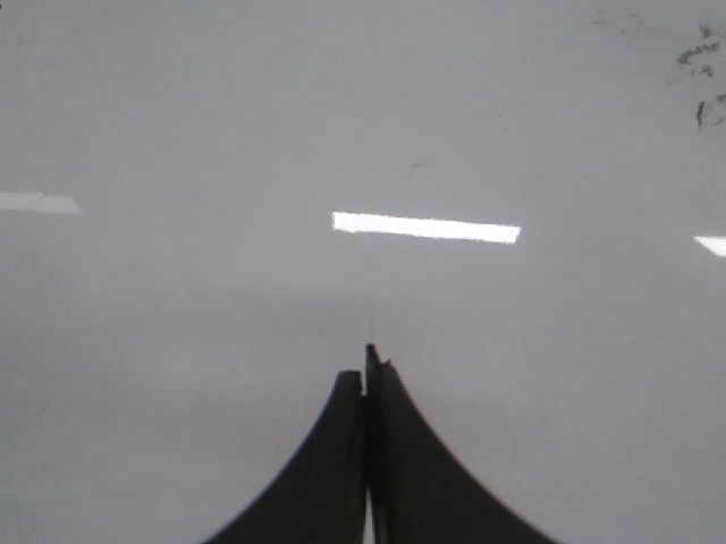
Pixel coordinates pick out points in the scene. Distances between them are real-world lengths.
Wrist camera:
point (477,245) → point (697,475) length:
17.7 cm
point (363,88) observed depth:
32.3 cm
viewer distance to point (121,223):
32.9 cm
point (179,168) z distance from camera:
32.8 cm
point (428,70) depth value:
32.1 cm
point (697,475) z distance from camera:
31.4 cm
